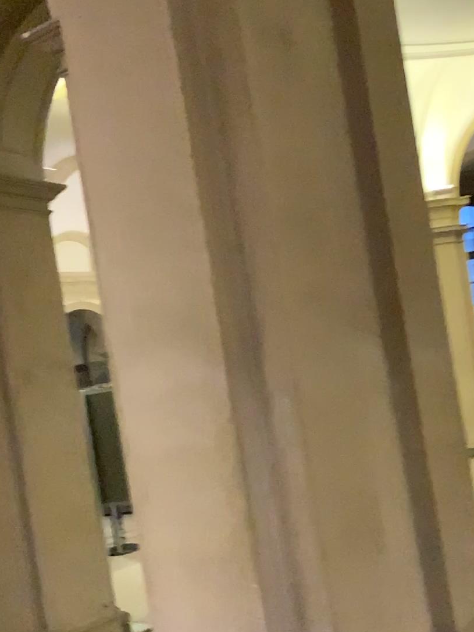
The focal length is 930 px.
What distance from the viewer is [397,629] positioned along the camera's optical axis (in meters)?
3.84

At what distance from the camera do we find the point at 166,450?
11.6 feet

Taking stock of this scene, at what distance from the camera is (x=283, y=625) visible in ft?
11.1

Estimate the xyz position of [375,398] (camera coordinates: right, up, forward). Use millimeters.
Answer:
(607, -363, 4082)

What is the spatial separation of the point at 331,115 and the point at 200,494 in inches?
71.0

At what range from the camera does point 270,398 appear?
11.3 ft

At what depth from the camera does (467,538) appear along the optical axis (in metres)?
4.49

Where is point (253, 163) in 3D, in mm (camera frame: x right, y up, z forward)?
(60, 570, 3544)

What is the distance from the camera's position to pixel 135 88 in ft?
11.9

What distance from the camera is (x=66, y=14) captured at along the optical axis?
3840 millimetres

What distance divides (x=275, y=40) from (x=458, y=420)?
2.18 meters

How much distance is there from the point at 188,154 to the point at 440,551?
7.24 feet

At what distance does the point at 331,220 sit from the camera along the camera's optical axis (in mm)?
3913

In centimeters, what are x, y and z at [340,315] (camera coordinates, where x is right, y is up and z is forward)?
(42, 0, 382)

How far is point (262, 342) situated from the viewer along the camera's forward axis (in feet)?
11.4

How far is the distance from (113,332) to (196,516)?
80 cm
